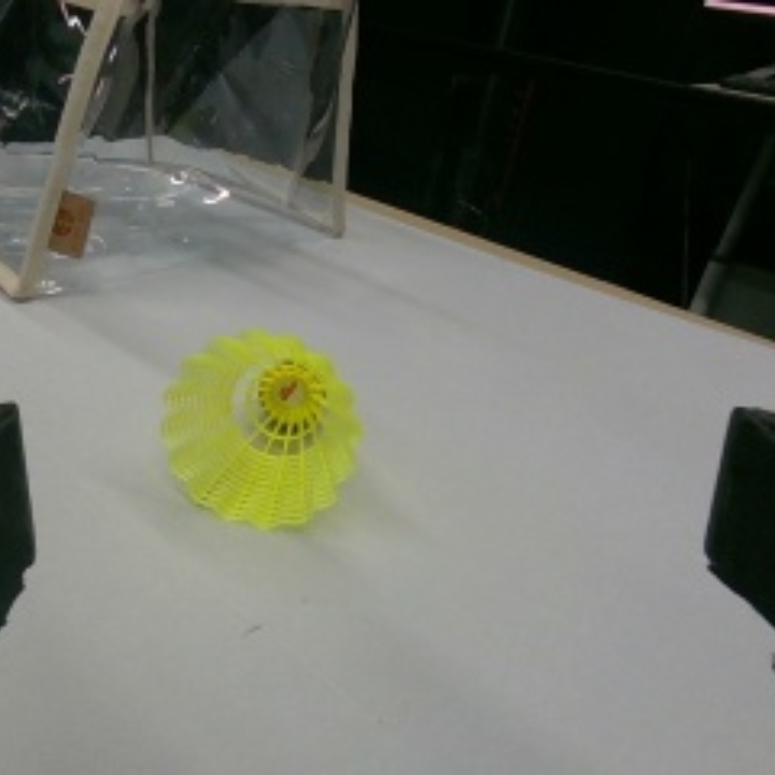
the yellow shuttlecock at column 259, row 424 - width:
6.3 centimeters
